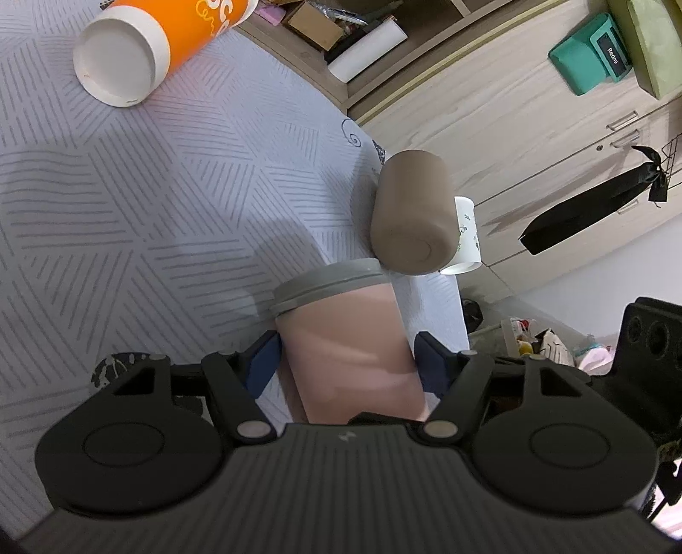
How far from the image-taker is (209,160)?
0.555ft

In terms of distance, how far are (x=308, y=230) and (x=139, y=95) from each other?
5.49 inches

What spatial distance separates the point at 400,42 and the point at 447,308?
1.730 feet

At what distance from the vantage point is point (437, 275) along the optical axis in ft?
1.164

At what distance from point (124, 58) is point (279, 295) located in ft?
0.473

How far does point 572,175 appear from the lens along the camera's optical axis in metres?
0.647

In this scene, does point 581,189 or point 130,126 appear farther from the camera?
point 581,189

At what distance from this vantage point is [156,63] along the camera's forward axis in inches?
4.22

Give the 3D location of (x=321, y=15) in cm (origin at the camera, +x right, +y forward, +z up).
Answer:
(-4.9, 50.6, 51.0)

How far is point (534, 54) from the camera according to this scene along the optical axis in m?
0.401

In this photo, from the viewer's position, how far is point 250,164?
195mm

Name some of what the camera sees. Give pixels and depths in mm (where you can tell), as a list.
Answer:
- white floral paper cup (467, 239)
- brown cup (411, 217): 227 mm
- grey lid (330, 283): 133 mm
- grey patterned tablecloth (128, 192): 123 mm
- orange CoCo paper cup (149, 47): 98 mm

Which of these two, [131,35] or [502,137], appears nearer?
[131,35]

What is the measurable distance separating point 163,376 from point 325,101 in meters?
0.316

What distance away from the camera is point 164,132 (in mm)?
149

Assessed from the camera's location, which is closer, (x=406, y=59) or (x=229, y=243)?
(x=229, y=243)

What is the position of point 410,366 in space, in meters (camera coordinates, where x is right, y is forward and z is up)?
(0.029, 0.135, -0.046)

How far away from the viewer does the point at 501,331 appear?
38.49 inches
